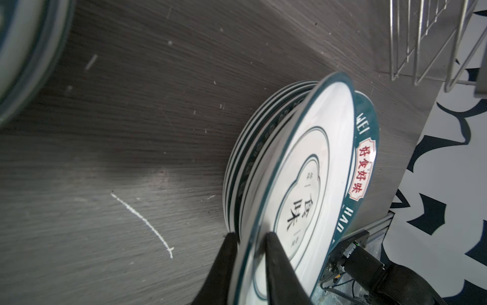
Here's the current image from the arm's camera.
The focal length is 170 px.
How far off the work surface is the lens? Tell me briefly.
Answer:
The camera is at 13.0 centimeters.
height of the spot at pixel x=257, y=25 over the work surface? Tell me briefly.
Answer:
It's 0.0 centimeters up.
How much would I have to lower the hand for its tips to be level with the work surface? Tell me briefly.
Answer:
I'd estimate 7.1 centimeters.
